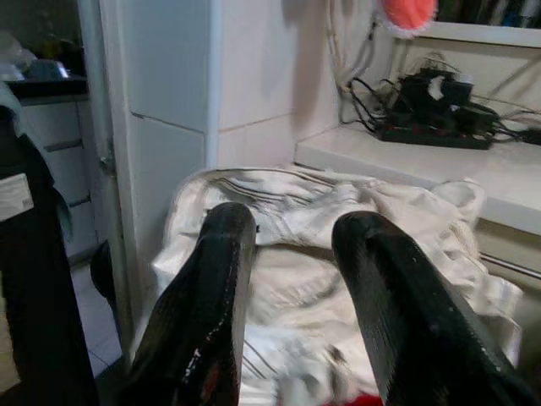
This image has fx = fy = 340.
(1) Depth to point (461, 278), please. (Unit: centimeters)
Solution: Looks like 33 centimeters.
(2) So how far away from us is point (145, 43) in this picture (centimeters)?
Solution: It's 39 centimeters away.
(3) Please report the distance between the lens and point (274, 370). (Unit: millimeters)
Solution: Its depth is about 188 millimeters.
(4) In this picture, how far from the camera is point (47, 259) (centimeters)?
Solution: Maybe 48 centimeters.
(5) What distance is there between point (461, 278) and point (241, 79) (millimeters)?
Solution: Around 317 millimeters, point to point.
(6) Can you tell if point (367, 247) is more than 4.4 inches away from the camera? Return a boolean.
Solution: False
